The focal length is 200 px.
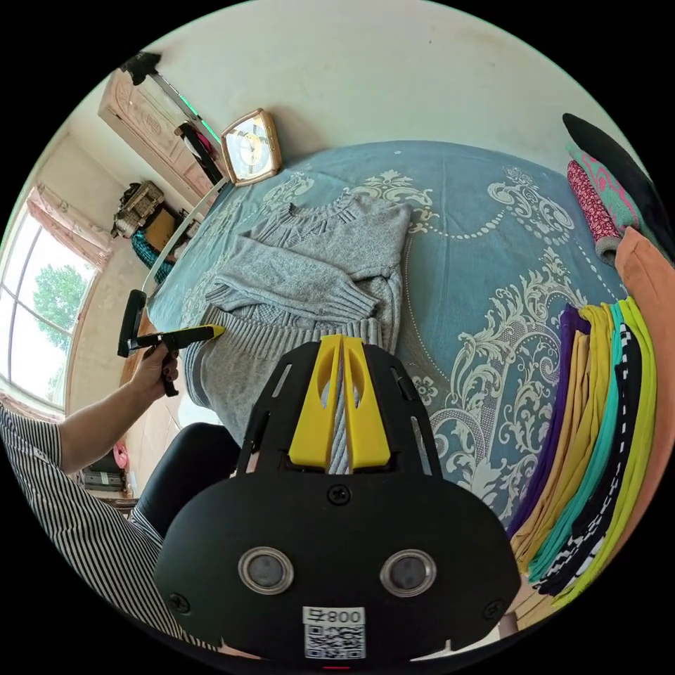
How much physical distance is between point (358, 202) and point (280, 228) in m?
0.251

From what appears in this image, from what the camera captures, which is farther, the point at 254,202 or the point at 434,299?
the point at 254,202

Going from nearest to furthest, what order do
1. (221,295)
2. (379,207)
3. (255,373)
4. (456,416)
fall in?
(456,416)
(255,373)
(379,207)
(221,295)

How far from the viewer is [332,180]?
56.4 cm

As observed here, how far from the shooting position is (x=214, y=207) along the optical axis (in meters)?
0.920

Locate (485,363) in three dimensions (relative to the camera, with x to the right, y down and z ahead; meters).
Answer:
(0.224, 0.030, 0.254)

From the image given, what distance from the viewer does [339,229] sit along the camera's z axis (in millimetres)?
427

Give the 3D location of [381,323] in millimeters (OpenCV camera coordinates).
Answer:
(68, -33, 315)

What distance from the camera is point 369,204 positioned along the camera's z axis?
1.450 ft

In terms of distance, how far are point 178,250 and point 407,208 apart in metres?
2.678

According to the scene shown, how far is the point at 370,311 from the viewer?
0.317 meters

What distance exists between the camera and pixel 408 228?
39.0cm

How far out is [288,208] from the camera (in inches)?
21.45

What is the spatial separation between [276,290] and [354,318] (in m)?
0.206

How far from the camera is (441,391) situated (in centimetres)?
26.7

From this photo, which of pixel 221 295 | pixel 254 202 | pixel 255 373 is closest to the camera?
pixel 255 373

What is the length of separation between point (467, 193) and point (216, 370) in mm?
764

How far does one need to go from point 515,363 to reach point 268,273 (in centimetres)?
54.8

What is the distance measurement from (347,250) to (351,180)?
373mm

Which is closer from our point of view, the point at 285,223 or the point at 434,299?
the point at 434,299

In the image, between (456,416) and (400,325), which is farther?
(400,325)

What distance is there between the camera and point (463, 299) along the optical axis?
0.979 ft

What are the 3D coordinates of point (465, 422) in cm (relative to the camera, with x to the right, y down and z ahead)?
(18.1, 11.5, 23.7)
